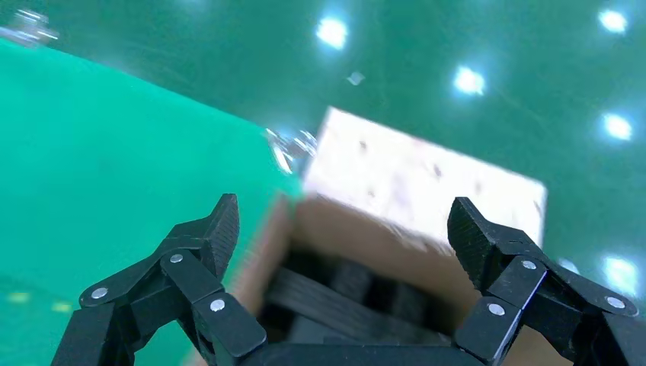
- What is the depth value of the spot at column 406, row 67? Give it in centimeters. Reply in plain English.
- It's 55.0 cm away.
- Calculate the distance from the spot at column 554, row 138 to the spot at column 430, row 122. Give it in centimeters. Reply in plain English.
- approx 19.8 cm
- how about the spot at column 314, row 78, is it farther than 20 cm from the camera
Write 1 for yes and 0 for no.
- 1
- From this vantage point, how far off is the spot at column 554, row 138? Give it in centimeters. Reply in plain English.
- 51.9 cm, roughly.
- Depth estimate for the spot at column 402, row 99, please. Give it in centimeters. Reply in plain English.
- Somewhere near 53.1 cm.
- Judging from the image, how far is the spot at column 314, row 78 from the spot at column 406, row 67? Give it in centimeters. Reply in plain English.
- Just about 15.5 cm.
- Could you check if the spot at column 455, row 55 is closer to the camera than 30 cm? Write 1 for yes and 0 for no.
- 0
